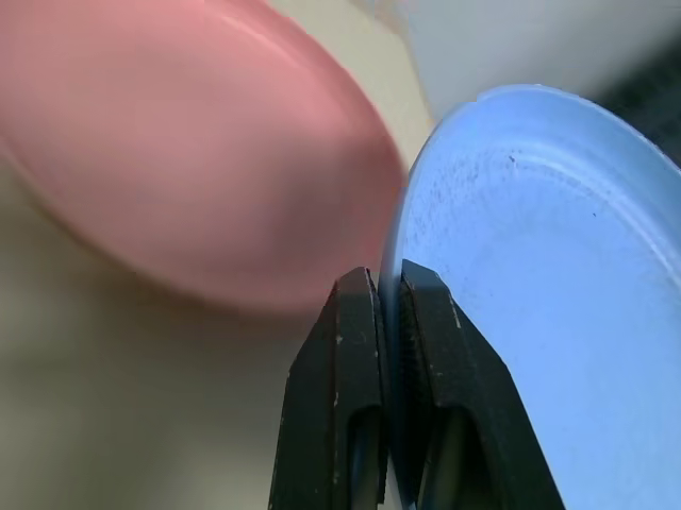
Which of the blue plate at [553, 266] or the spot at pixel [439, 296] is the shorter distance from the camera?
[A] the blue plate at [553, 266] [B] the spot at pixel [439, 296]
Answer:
B
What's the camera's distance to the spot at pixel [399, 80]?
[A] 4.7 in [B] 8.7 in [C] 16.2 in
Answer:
C
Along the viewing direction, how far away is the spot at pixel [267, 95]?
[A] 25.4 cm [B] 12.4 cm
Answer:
A
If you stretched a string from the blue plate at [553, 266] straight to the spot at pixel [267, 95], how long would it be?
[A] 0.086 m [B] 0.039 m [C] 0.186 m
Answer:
C
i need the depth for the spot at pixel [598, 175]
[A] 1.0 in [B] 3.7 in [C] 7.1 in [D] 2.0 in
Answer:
C
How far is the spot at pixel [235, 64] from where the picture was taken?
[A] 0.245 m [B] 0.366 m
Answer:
A
